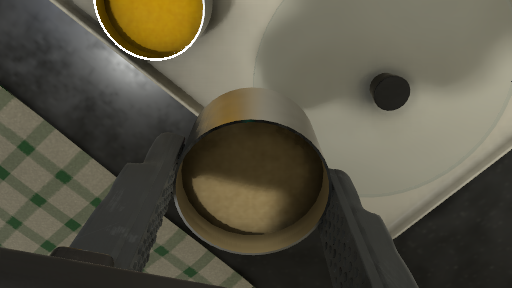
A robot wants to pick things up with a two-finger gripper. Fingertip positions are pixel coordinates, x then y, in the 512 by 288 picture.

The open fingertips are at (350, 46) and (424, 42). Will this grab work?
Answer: No

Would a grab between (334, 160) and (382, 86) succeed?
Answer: No

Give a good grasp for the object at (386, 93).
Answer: [[359, 110], [410, 61]]

